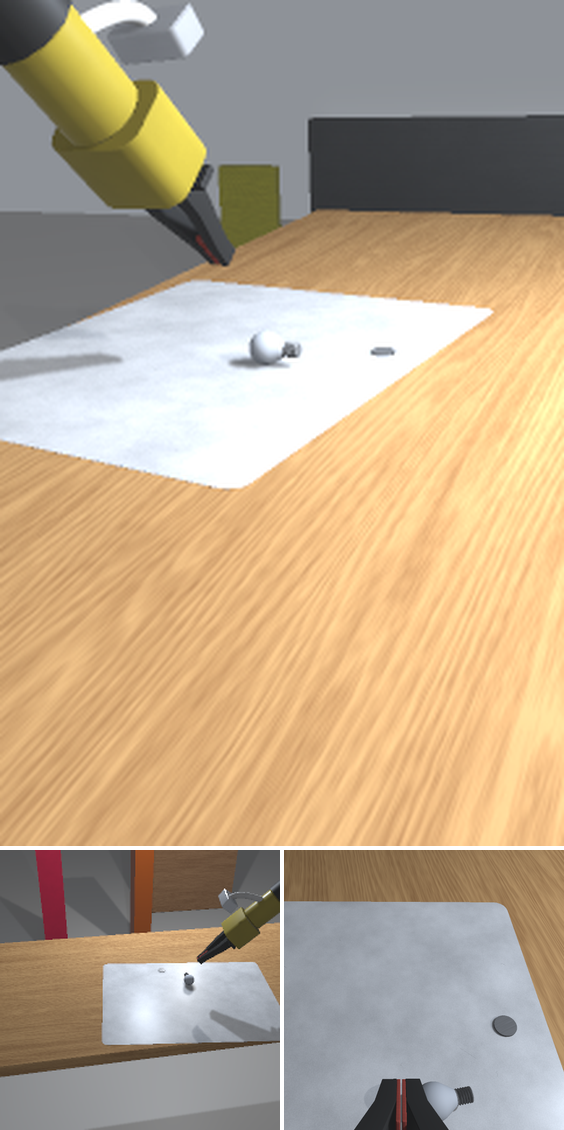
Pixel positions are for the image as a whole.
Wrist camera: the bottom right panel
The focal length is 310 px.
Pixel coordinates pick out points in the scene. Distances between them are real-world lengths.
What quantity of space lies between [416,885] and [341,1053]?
0.23m

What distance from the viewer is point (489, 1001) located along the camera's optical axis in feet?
0.94

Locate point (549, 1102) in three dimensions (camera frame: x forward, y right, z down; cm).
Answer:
(24.1, 9.5, 8.5)

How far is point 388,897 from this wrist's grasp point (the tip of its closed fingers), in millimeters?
262

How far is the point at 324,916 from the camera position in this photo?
328 millimetres

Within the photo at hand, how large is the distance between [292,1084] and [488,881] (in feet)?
1.04

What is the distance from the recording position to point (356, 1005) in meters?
0.27

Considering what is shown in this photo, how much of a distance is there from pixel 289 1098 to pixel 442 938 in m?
0.21

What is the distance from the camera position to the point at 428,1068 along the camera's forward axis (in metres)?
0.24

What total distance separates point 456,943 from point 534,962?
0.08 meters

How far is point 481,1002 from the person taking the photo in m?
0.29

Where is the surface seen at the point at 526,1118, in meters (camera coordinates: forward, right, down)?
(0.232, 0.075, 0.094)

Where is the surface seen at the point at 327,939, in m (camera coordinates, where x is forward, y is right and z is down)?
(0.310, -0.098, -0.051)

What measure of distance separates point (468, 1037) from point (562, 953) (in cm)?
14.8

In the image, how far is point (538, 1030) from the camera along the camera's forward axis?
275 mm

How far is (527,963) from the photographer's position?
0.32m

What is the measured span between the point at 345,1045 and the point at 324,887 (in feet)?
0.67

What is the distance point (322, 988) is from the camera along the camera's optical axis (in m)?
0.28

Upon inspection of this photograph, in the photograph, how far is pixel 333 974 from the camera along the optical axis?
28.7cm
